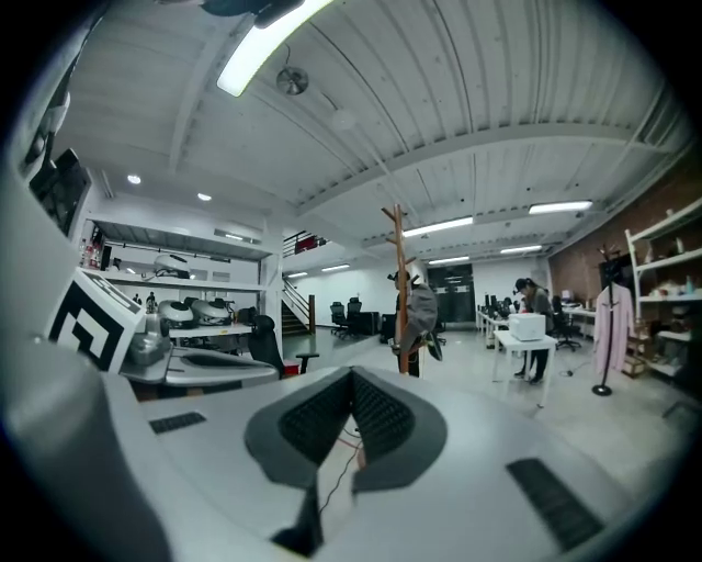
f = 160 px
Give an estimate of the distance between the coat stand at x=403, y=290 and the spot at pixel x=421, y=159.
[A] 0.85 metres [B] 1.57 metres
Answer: B
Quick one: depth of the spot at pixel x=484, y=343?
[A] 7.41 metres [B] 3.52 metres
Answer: B
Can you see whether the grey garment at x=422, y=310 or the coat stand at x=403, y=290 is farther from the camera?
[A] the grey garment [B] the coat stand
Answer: B
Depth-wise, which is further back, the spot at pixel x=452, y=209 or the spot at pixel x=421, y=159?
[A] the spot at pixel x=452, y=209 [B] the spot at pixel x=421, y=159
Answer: A
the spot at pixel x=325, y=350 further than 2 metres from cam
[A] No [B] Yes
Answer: B
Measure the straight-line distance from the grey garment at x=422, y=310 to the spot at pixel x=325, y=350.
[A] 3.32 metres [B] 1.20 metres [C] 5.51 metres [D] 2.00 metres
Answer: A
